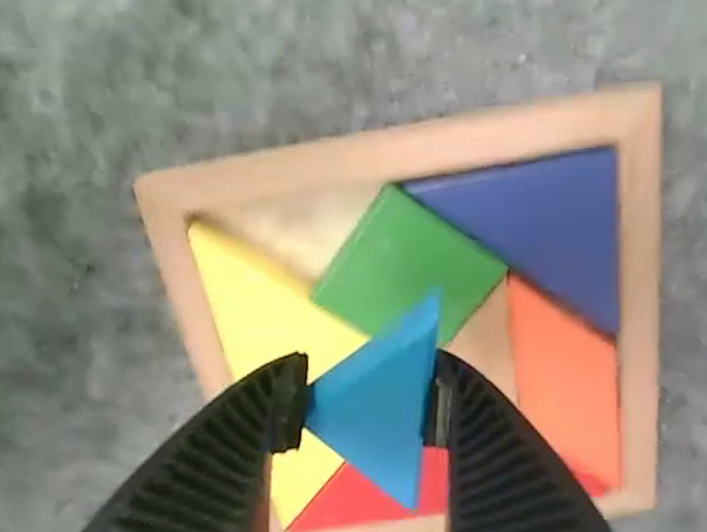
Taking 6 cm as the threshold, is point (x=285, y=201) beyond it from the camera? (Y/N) Y
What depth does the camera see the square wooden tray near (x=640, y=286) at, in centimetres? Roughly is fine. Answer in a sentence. The z-distance from the camera to the square wooden tray near (x=640, y=286) is 15 cm.
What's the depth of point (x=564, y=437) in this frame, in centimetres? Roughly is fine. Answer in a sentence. From the lens, point (x=564, y=437) is about 17 cm away.
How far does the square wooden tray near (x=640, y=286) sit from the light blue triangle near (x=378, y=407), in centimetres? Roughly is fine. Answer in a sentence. Measured in 3D, the distance from the light blue triangle near (x=378, y=407) to the square wooden tray near (x=640, y=286) is 8 cm.
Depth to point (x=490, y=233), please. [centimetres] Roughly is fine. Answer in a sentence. In this image, the depth of point (x=490, y=233) is roughly 15 cm.
